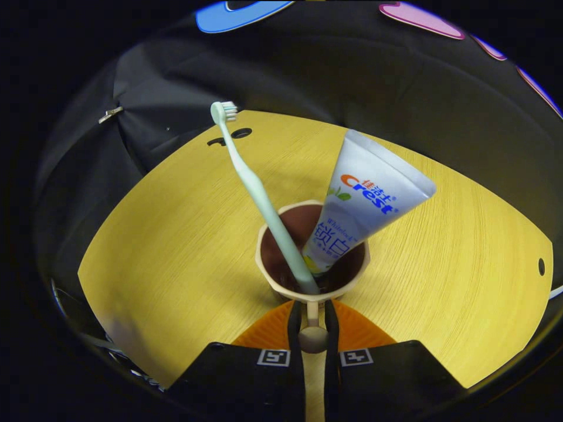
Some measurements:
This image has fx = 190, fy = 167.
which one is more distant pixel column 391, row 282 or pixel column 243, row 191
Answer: pixel column 243, row 191
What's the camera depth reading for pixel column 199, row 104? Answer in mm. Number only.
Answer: 517
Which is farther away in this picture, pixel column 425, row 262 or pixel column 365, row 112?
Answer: pixel column 365, row 112
